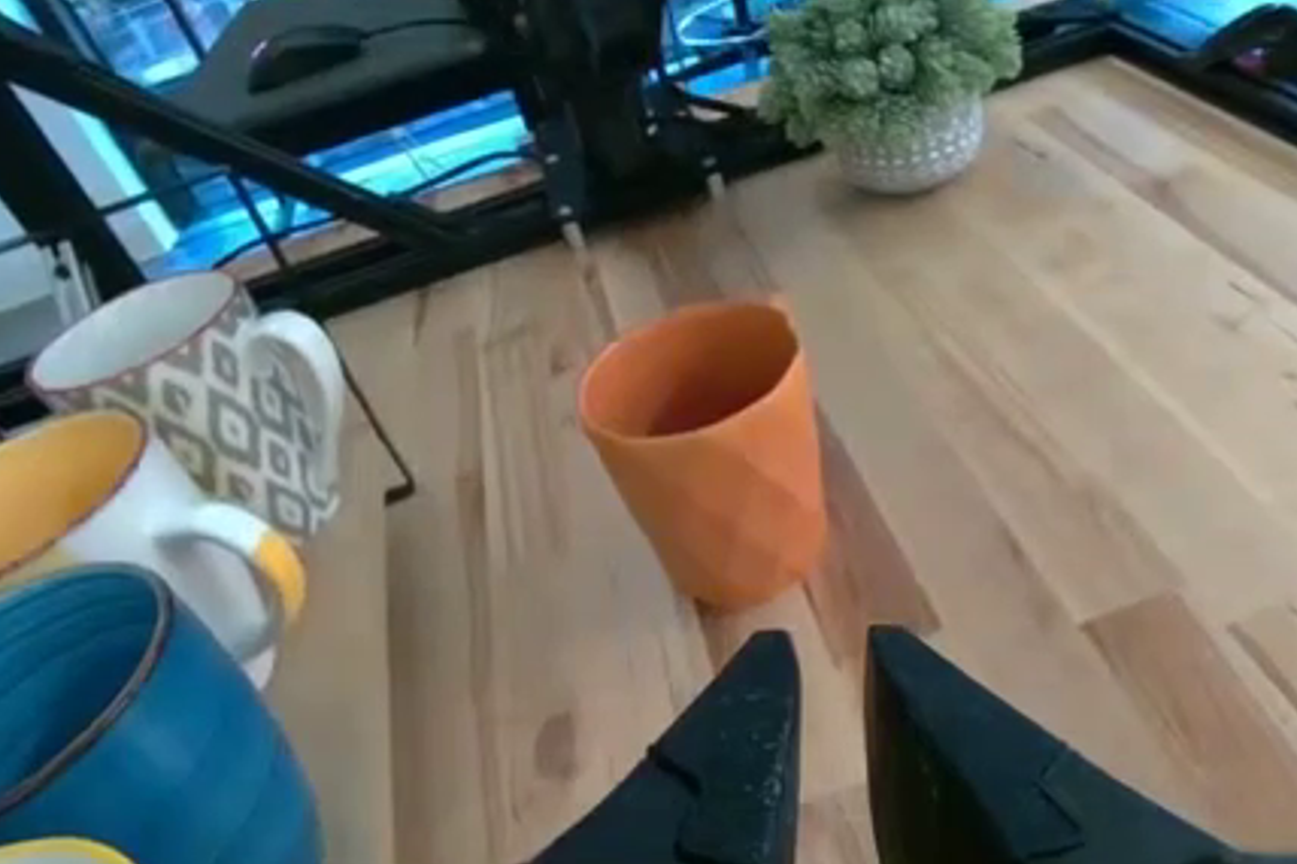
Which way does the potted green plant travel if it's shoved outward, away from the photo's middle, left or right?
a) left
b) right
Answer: b
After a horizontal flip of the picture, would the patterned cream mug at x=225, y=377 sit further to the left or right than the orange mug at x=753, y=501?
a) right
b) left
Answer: a
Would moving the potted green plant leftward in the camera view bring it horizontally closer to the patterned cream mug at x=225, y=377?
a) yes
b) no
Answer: a
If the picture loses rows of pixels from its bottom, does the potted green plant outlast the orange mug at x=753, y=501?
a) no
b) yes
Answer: b
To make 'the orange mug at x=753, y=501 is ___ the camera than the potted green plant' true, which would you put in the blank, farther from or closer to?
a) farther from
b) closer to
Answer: b
